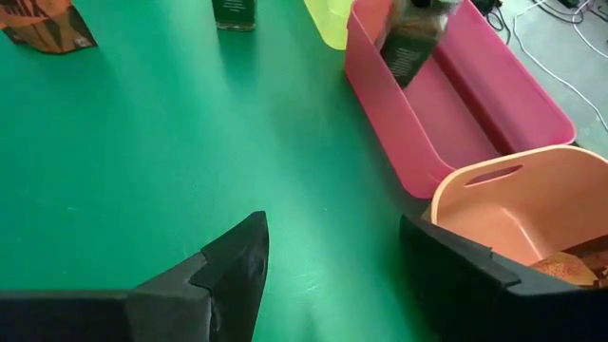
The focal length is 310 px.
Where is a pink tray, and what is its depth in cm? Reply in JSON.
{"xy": [473, 113], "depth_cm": 31.8}
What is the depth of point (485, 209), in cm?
25.9
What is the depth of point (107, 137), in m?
0.257
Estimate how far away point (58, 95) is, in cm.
27.0
